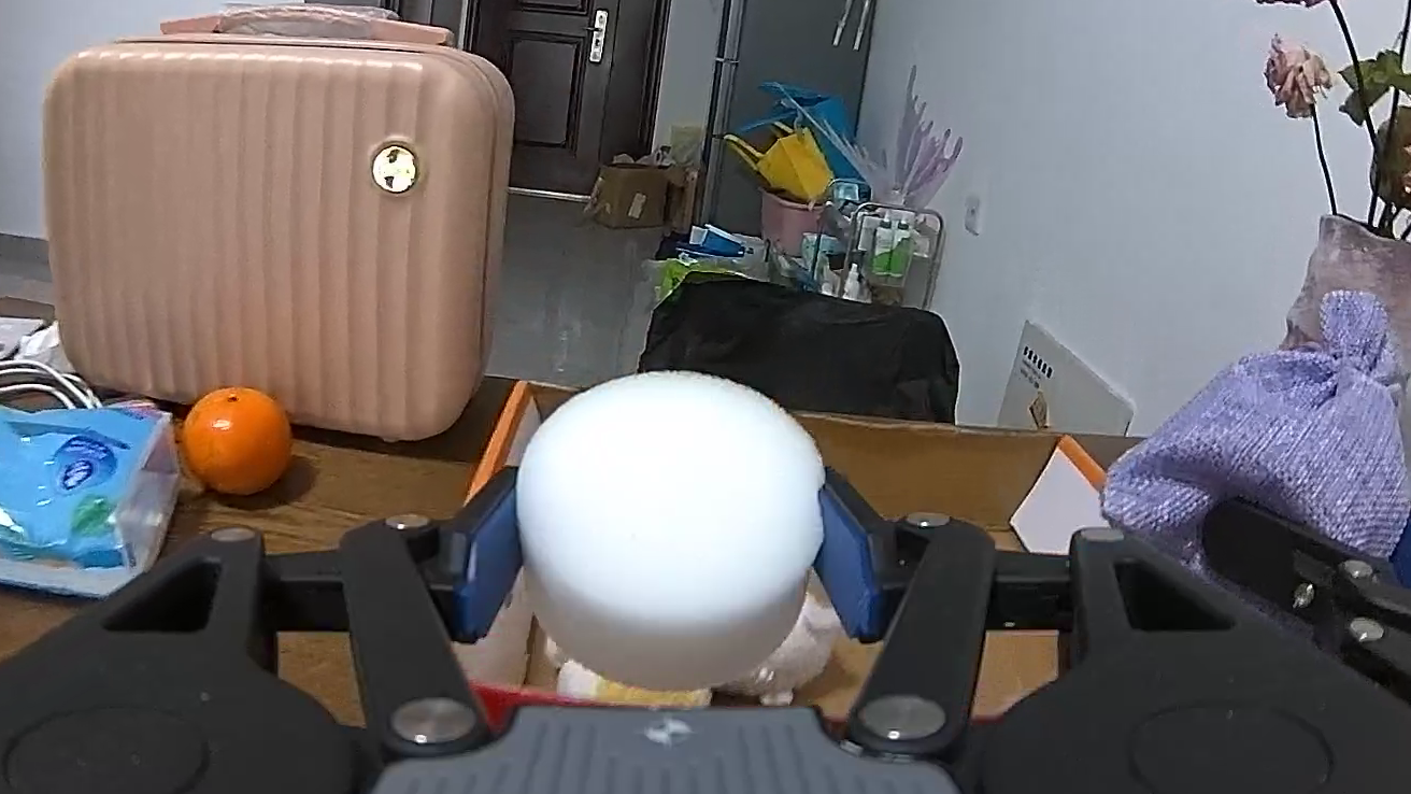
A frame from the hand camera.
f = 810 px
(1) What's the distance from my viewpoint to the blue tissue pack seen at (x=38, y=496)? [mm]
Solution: approx. 267 millimeters
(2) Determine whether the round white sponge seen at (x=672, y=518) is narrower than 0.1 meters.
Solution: yep
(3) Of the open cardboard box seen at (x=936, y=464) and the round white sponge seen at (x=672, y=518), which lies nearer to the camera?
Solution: the round white sponge
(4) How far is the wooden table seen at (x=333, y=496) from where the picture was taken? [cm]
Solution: approx. 40.8 centimeters
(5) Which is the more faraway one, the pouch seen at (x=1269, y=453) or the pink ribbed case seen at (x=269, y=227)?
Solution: the pink ribbed case
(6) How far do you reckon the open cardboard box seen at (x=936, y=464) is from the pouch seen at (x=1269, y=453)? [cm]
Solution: approx. 31.4 centimeters
